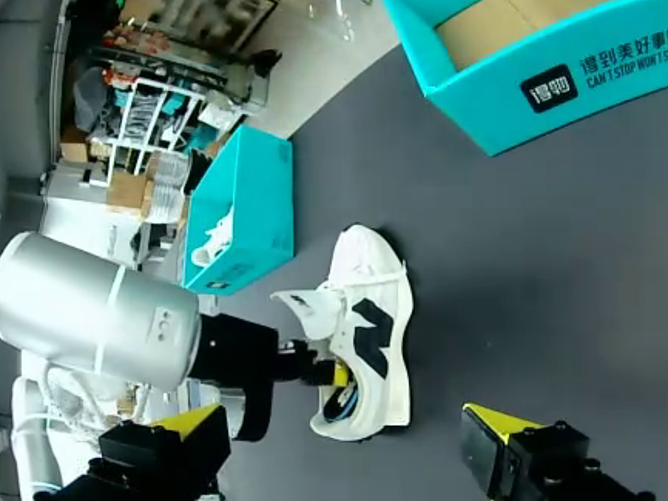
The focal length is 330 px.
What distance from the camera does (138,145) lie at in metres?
3.439

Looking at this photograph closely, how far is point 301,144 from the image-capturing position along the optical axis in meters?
0.719

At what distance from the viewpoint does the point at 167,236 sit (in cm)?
323.2

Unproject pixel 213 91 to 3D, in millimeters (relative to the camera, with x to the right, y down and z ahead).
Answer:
(-1226, -1660, 2888)

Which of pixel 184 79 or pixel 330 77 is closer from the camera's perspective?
pixel 330 77

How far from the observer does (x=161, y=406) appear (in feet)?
5.562

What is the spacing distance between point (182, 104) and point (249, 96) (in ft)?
2.609

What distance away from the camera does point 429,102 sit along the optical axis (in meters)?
0.448

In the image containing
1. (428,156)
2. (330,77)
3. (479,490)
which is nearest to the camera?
(479,490)

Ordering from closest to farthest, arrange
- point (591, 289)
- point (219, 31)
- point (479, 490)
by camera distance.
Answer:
point (591, 289), point (479, 490), point (219, 31)

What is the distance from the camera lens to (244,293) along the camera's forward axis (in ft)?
2.678

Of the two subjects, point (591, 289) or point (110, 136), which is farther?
point (110, 136)

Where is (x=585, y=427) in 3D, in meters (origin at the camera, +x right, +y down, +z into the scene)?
(0.247, 0.164, 0.209)

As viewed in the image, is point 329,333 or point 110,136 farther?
point 110,136

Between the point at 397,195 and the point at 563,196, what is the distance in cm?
24.1

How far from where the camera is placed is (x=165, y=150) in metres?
3.691

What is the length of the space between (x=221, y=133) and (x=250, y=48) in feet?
5.886

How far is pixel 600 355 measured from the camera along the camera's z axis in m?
0.219

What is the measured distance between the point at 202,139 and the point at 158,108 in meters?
0.799

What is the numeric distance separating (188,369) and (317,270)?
36.3cm

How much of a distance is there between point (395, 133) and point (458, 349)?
340mm

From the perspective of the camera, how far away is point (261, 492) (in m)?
0.629

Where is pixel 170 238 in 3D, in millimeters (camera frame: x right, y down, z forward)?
(-1799, -179, 3259)
